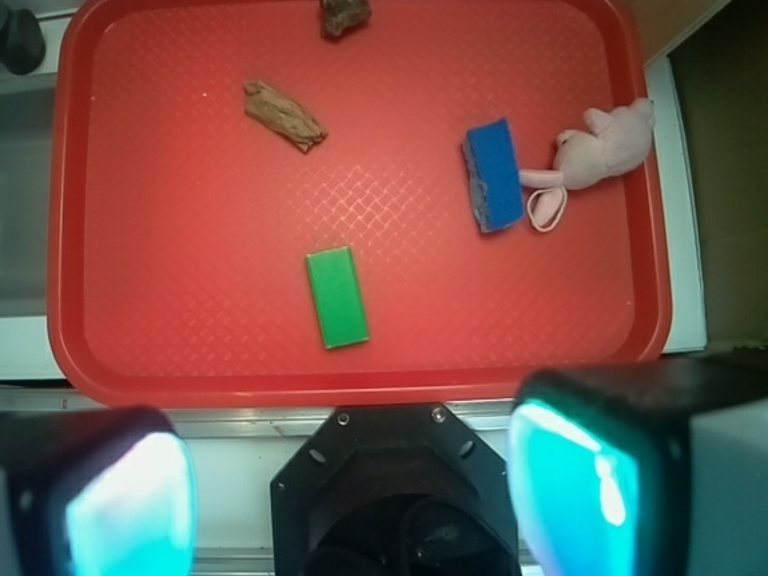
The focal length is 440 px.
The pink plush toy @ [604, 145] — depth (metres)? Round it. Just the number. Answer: 0.28
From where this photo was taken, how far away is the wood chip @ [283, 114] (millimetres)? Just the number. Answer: 298
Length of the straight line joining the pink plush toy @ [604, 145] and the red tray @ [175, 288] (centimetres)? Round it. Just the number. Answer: 30
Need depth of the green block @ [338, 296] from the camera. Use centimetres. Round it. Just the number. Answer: 29
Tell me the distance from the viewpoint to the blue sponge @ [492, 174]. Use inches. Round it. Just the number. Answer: 11
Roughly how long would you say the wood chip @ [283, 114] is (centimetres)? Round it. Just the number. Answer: 6
